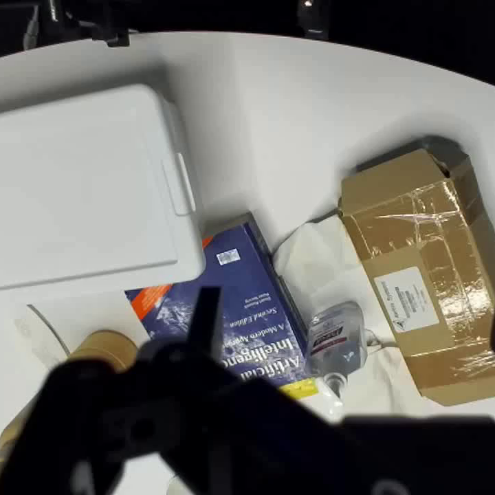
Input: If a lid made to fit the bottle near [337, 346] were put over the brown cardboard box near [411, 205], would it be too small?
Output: yes
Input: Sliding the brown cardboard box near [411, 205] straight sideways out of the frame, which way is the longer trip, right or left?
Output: left
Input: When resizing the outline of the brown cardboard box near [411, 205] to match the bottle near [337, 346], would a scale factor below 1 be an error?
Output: no
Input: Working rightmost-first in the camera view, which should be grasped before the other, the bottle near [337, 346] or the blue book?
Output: the bottle
